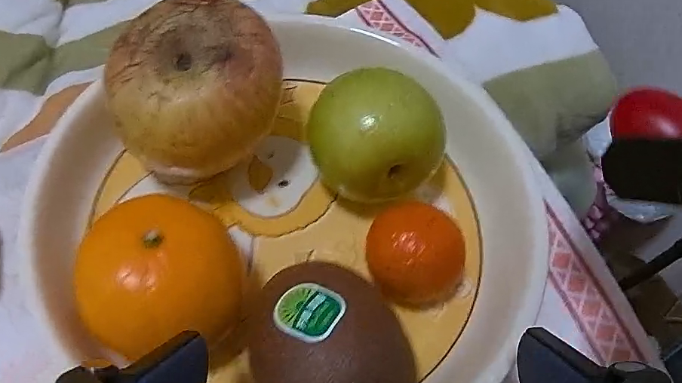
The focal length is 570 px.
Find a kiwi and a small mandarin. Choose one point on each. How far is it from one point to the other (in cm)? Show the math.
Kiwi: pixel (330, 363), depth ≈ 16.0 cm
Small mandarin: pixel (413, 249), depth ≈ 19.6 cm
Offset across the image ≈ 4.1 cm
Depth offset = 19.6 − 16.0 = 3.6 cm
Straight-line distance = √(offset across the image² + depth offset²) = √(4.1² + 3.6²) = 5.5 cm
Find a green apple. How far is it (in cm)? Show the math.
Position in the image: (376, 131)
Edge pixels: (311, 156), (441, 113)
Size in the image = √((441 − 311)² + (156 − 113)²) = 137 px
Real size ≈ 5.3 cm
Distance from the camera = focal length × real size ÷ size in the image = 570 × 5.3 ÷ 137 = 22.1 cm
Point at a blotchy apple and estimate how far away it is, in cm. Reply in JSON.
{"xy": [192, 85], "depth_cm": 18.7}
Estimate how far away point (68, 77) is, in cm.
49.8
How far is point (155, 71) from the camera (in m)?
0.187
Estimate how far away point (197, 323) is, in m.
0.169
